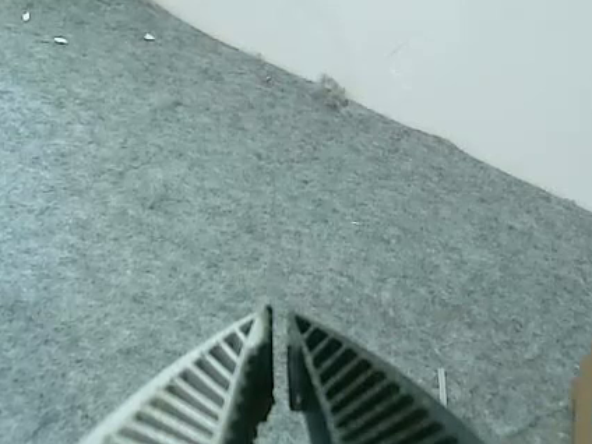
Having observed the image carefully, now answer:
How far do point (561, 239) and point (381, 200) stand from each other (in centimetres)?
13.3

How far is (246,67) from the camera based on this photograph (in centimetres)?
52.6

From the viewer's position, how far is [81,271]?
322 millimetres

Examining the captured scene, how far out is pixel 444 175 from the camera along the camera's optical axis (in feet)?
1.513

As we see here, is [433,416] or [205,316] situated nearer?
[433,416]

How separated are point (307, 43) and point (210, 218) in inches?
8.30

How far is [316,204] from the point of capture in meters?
0.402

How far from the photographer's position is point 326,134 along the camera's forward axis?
473 millimetres

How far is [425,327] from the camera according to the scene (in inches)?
13.31

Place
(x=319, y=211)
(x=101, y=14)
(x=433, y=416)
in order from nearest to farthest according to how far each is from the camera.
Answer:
(x=433, y=416) < (x=319, y=211) < (x=101, y=14)

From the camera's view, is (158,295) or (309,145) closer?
(158,295)

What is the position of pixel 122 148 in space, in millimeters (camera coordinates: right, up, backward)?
(-109, 46, -407)

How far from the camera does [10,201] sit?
1.149 feet

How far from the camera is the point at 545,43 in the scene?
42.9cm

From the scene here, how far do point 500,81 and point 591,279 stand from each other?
6.21 inches

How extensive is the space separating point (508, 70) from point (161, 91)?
25.4 cm

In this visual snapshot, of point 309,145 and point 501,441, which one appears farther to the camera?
point 309,145

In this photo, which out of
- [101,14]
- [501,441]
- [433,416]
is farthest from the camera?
[101,14]

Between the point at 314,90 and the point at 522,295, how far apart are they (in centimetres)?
24.5

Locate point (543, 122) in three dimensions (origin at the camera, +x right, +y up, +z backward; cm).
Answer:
(18.4, 7.4, -45.6)

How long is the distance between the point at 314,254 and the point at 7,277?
6.19 inches

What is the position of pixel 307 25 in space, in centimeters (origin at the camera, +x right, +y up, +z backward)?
(1.0, 15.8, -50.7)

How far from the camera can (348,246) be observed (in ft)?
1.235
